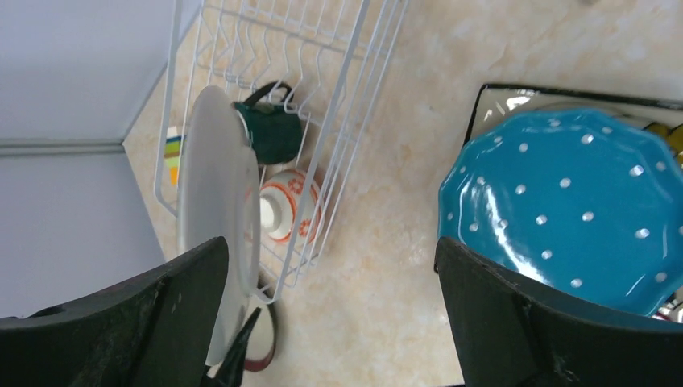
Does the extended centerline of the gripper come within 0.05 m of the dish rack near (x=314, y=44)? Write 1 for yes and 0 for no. 0
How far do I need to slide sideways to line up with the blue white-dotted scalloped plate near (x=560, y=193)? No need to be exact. Right 0.20 m
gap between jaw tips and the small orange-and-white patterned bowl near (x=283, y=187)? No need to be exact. 0.32 m
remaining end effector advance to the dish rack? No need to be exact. 0.39 m
